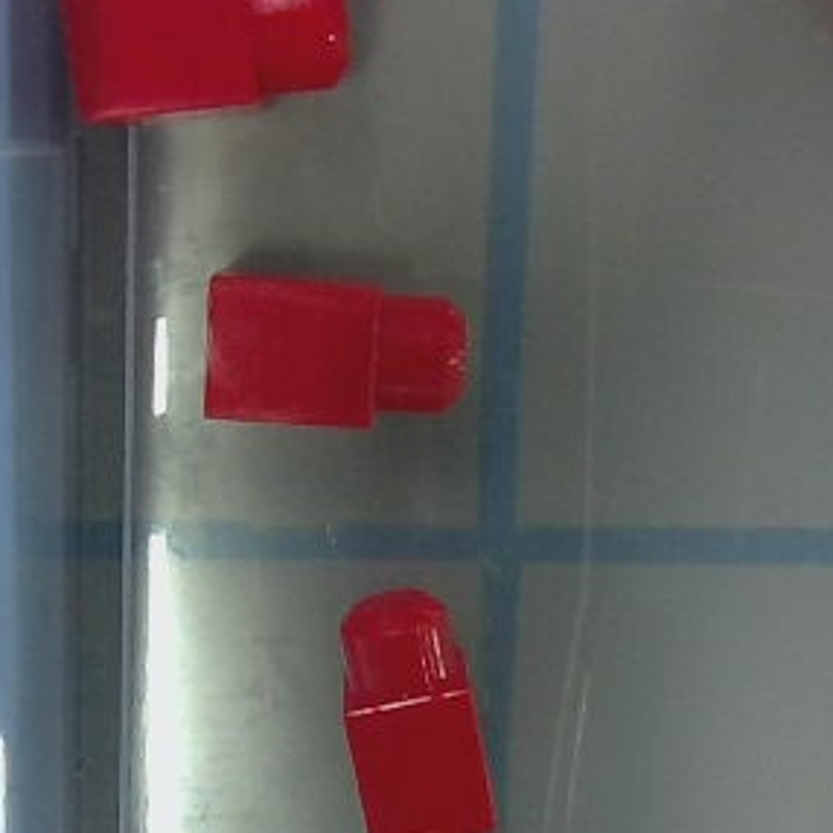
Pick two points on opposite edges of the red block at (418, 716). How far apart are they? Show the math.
Real size ≈ 3.0 cm
Opposite edges: (348, 731), (474, 705)
Apparent size = √((474 - 348)² + (731 - 705)²) = 129 px
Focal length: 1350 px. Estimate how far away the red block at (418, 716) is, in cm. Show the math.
Distance = focal length · real size / apparent size = 1350 · 3.0 / 129 = 31.4 cm
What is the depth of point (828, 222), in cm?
32.4
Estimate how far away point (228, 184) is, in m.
0.314
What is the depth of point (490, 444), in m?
0.333
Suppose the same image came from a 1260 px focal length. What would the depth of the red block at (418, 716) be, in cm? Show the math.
Distance = focal length · real size / apparent size = 1260 · 3.0 / 129 = 29.3 cm
